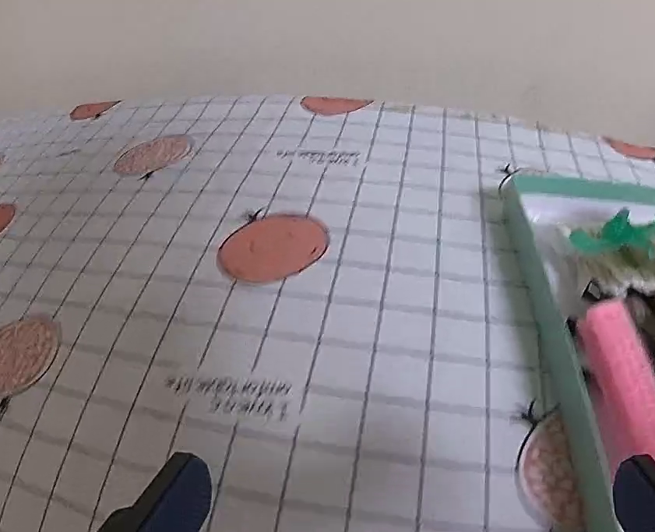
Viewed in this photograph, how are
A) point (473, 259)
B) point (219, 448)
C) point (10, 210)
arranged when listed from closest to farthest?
point (219, 448), point (473, 259), point (10, 210)

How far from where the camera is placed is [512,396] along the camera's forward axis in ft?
0.704

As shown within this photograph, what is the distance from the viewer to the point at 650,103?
427 mm

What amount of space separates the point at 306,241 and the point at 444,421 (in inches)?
5.71

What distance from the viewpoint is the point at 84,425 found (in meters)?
0.217

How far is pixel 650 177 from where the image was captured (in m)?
0.355

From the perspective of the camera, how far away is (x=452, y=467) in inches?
7.51

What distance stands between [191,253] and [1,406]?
15.6cm

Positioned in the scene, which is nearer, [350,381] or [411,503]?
[411,503]

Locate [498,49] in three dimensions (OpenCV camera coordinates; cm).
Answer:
(16.9, -23.5, 44.8)

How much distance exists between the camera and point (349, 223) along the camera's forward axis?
314 mm

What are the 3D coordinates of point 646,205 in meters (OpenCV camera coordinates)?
(0.233, -0.052, 0.298)

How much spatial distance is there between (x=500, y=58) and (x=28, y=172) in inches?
19.66

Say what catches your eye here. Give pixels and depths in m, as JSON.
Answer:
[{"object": "gridded tablecloth", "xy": [287, 394], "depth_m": 0.225}]

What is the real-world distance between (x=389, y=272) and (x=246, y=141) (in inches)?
7.84

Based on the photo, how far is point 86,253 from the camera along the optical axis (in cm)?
31.4

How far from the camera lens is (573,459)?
0.184m

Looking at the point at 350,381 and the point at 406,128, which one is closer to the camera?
the point at 350,381
